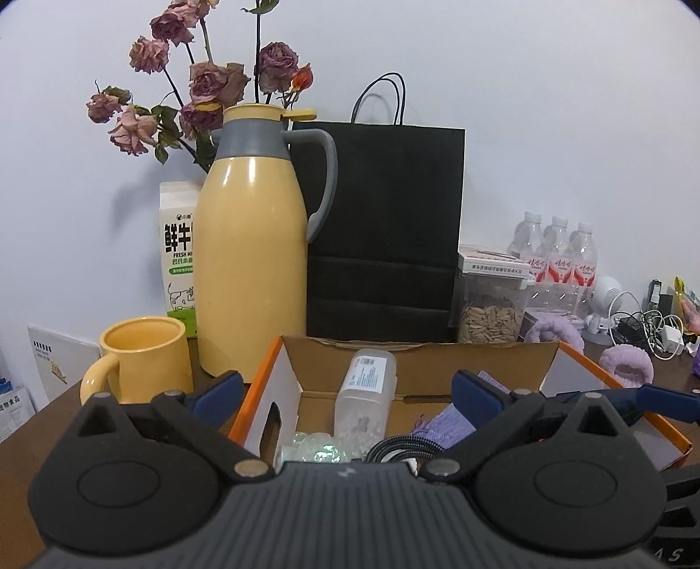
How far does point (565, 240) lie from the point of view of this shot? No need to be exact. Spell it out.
Fifty-one centimetres

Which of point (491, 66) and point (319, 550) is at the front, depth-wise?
Point (319, 550)

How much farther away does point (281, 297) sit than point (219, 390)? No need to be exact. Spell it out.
Twenty-three centimetres

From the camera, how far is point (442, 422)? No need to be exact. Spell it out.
Twenty-eight centimetres

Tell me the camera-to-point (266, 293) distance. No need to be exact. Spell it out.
Thirty-four centimetres

